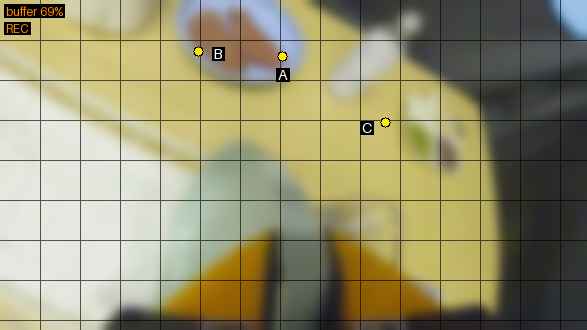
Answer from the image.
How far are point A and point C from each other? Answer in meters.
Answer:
0.221 m
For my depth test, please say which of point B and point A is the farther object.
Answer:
point A
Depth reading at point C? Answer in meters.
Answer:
0.540 m
